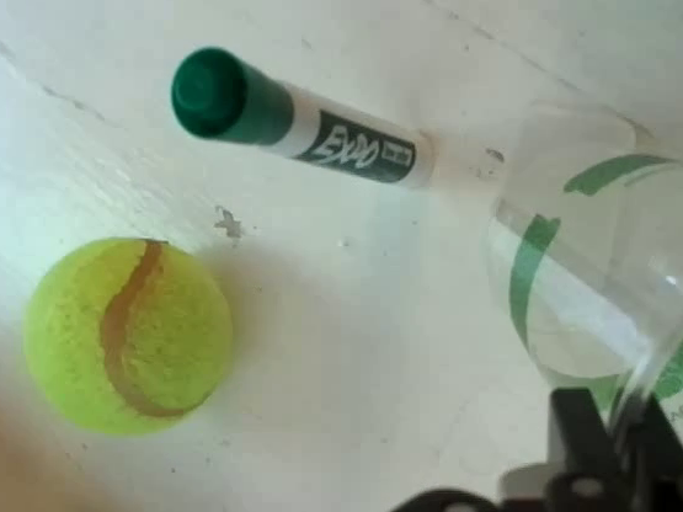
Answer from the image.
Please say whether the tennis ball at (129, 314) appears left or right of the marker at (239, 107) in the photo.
left

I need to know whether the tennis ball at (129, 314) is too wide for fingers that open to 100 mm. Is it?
no

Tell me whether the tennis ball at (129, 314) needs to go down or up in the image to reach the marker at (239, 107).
up

